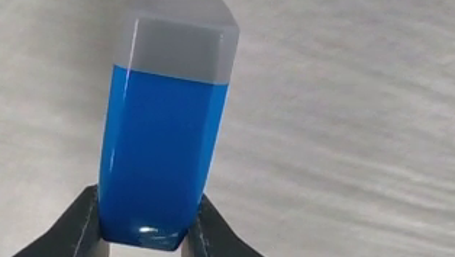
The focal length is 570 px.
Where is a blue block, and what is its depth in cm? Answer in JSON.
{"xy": [170, 84], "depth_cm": 10.8}
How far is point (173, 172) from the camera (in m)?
0.116
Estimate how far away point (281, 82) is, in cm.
19.6
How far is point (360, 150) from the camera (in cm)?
20.9
